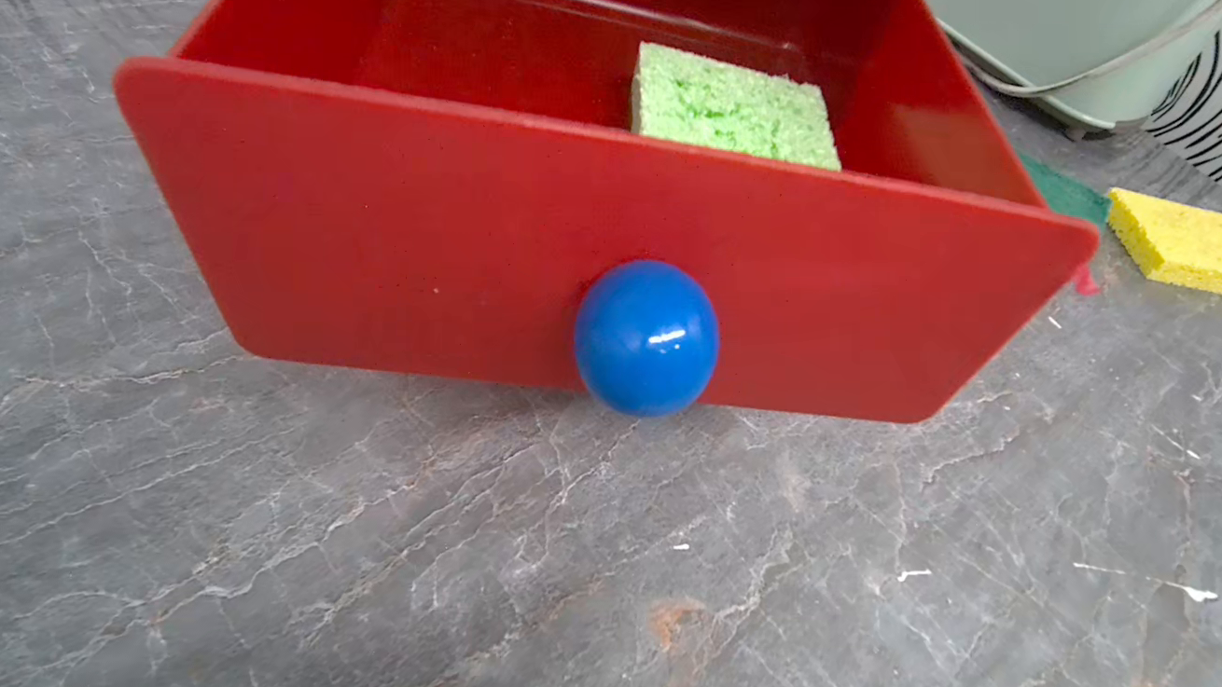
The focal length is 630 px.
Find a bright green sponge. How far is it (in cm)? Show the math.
Location: (710, 103)
Edges: (632, 86), (829, 122)
Size in pixels = √((829 − 632)² + (122 − 86)²) = 200 px
Actual size ≈ 7.1 cm
Depth = focal length × actual size ÷ size in pixels = 630 × 7.1 ÷ 200 = 22.4 cm
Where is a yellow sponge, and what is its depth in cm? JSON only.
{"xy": [1195, 247], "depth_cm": 42.3}
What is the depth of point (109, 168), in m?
0.27
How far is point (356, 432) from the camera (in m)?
0.22
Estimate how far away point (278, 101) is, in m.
0.10
